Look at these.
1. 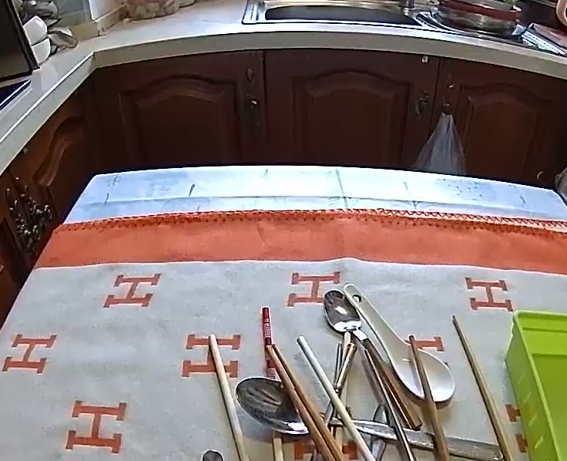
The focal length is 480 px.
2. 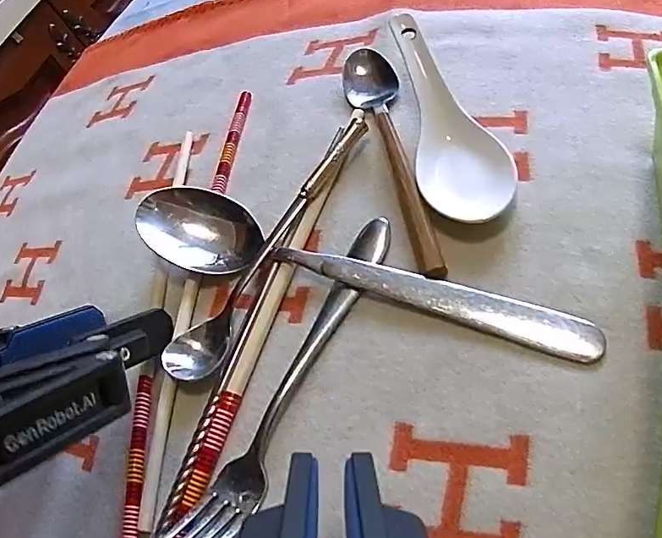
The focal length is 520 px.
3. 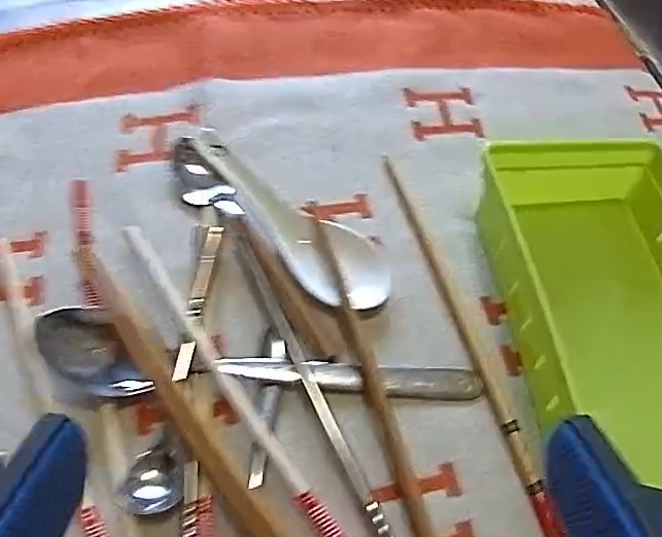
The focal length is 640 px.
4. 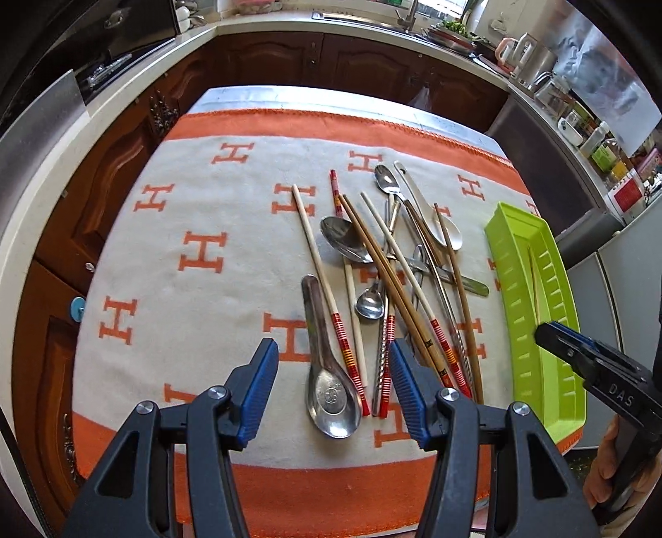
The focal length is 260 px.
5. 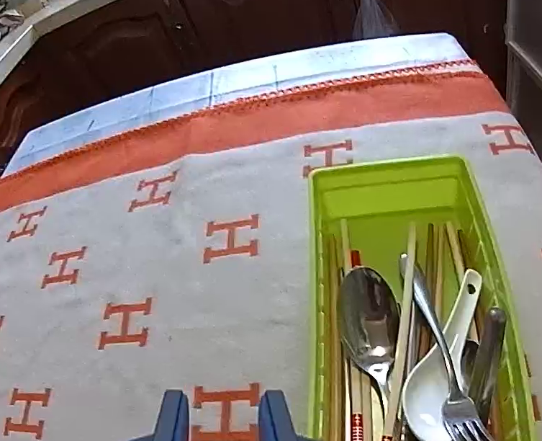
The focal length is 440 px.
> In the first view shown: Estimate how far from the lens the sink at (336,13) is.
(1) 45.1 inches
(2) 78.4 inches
1
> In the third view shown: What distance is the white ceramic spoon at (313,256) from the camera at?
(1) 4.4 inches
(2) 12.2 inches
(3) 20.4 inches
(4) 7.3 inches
2
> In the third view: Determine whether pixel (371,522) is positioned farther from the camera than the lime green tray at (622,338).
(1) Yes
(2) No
2
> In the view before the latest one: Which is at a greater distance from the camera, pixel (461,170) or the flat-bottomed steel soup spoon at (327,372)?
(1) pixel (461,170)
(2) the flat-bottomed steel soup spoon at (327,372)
1
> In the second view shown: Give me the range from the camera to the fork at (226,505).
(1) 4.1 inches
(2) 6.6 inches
2
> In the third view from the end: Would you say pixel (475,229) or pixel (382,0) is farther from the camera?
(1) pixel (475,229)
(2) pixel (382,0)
2
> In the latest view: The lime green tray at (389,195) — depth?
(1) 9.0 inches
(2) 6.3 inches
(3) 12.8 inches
3
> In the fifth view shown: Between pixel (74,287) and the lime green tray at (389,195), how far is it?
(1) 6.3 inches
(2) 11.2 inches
2
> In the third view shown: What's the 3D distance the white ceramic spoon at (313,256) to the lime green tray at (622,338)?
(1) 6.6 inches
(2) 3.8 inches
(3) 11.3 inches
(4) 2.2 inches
1
